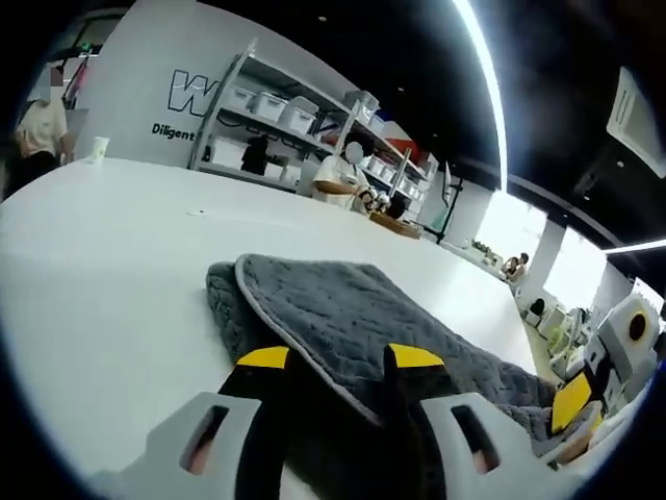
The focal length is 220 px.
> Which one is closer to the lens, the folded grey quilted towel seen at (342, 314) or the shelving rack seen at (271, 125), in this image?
The folded grey quilted towel is the nearer one.
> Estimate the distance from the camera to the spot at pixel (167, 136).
I'd estimate 1.58 meters.
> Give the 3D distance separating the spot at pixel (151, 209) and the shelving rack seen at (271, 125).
roughly 1.96 meters
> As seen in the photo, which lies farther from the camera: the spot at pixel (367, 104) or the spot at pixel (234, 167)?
It would be the spot at pixel (367, 104).
